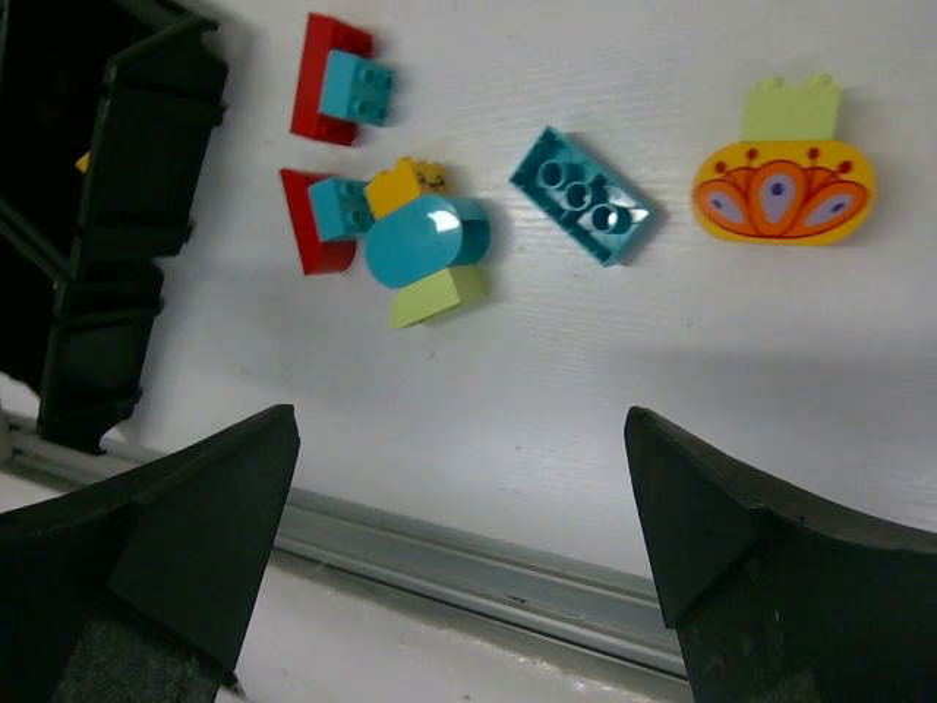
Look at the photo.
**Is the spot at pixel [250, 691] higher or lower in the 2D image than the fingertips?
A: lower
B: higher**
A

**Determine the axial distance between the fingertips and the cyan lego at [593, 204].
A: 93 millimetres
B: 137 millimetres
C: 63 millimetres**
B

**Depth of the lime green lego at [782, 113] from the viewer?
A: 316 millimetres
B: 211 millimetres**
B

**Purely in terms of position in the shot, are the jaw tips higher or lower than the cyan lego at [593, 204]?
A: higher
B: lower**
B

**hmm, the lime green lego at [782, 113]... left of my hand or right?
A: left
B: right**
B

